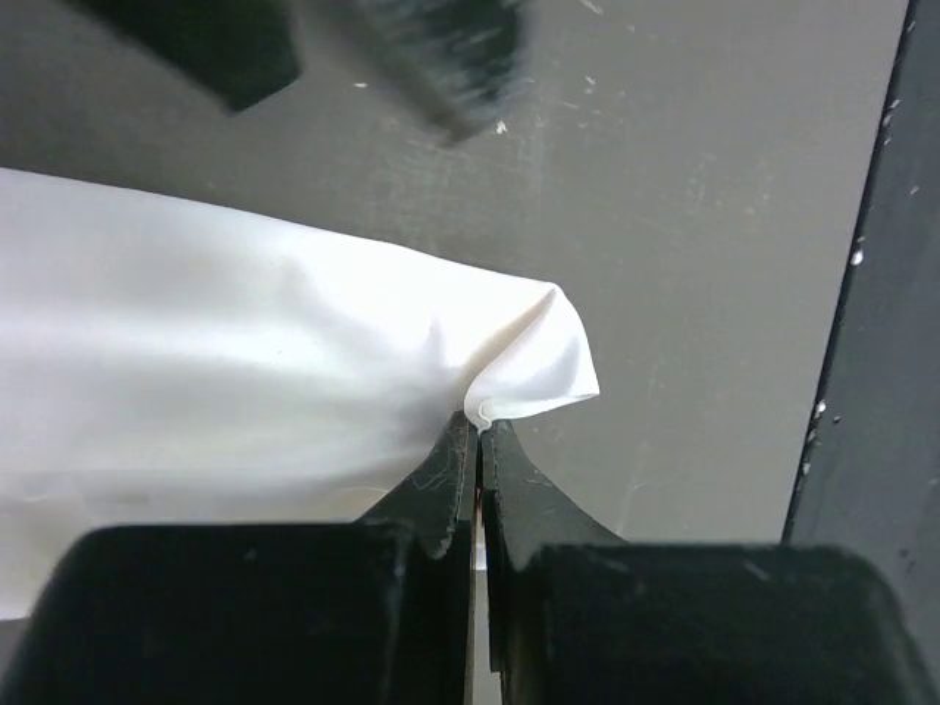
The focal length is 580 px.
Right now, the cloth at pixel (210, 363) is 6.7 centimeters from the gripper tips.
